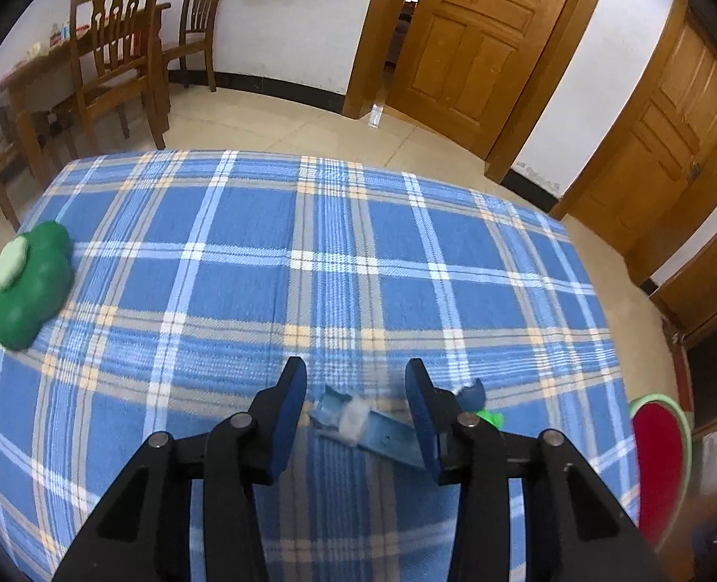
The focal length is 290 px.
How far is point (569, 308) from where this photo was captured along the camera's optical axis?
0.195 m

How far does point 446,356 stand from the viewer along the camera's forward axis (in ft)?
0.491

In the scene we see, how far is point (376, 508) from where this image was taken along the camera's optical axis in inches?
3.99

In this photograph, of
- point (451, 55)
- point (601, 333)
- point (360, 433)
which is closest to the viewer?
point (360, 433)

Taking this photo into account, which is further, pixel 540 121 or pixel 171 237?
pixel 540 121

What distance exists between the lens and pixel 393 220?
200 millimetres

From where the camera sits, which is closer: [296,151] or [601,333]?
[601,333]

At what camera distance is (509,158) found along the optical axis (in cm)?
128.0

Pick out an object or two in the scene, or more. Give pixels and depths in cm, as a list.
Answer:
- blue wrapper (382,434): 11.6 cm
- plaid tablecloth (287,243): 16.9 cm

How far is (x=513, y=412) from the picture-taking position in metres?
0.137

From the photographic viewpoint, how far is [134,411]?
0.322 feet

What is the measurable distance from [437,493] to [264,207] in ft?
0.638

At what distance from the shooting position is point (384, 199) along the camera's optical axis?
209mm

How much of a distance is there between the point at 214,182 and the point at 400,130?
1.612 m

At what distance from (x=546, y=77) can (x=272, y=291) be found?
60.74 inches

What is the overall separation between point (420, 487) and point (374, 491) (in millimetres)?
22

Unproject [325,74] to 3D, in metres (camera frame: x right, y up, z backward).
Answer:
(-0.188, 1.219, -1.300)

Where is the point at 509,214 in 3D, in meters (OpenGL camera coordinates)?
(0.144, 0.073, -0.243)
